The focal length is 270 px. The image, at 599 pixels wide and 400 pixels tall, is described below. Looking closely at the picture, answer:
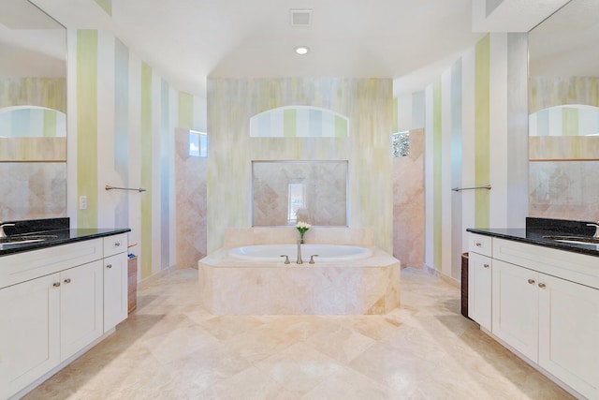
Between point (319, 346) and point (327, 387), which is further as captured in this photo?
point (319, 346)

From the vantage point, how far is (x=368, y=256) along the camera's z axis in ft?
9.39

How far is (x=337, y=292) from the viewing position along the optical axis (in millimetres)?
2545

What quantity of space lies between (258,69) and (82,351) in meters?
3.24

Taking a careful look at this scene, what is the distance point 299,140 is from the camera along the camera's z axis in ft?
11.9

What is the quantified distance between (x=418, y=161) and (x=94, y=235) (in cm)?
401

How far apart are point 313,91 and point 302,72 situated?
27cm

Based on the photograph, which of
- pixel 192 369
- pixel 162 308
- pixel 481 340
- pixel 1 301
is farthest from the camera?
pixel 162 308

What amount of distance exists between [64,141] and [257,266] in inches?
81.5

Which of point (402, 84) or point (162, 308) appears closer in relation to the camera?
point (162, 308)

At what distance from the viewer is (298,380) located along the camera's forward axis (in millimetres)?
1616

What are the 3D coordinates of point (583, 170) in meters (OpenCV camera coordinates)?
(2.04, -0.21, 1.94)

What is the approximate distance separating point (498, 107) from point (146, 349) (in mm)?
3708

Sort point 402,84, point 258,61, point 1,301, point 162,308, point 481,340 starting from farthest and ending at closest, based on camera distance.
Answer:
point 402,84, point 258,61, point 162,308, point 481,340, point 1,301

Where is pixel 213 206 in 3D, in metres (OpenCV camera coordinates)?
(-1.13, 0.09, 3.58)

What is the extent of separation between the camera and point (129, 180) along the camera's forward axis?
3.04 metres

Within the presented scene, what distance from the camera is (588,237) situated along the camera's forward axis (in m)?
1.84

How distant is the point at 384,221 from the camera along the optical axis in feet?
11.8

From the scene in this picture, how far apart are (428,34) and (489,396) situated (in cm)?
297

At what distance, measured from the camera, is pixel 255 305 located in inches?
100

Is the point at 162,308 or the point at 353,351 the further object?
the point at 162,308

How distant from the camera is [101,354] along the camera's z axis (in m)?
1.91

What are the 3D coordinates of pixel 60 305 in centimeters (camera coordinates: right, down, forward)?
(-142, 63, 161)
